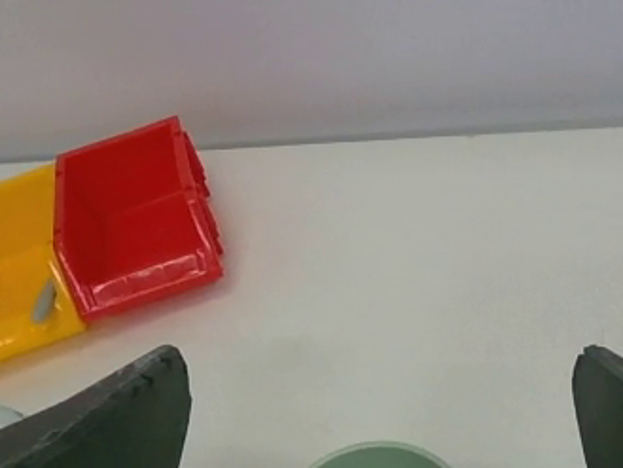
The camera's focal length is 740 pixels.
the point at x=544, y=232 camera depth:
58 centimetres.
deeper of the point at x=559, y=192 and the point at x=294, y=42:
The point at x=294, y=42.
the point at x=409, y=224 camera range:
64 centimetres.
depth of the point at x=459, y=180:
66 centimetres.
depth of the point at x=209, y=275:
61 centimetres.
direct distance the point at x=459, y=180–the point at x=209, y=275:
24 centimetres.
